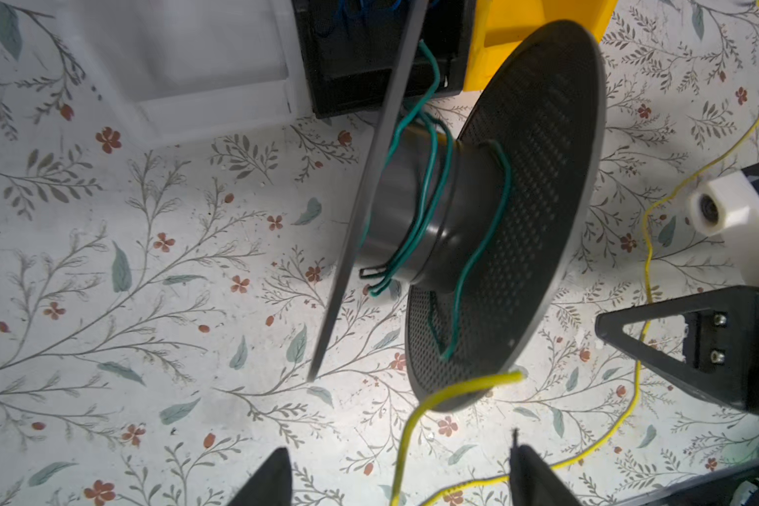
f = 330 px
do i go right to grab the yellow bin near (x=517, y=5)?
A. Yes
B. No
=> A
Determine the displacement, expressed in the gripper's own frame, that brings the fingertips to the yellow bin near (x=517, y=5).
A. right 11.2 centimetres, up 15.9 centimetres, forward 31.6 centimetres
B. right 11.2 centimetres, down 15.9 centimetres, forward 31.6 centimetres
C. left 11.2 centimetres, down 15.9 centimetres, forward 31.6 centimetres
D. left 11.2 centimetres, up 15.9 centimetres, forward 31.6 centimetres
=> A
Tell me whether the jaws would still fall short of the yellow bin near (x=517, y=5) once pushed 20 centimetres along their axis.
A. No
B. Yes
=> B
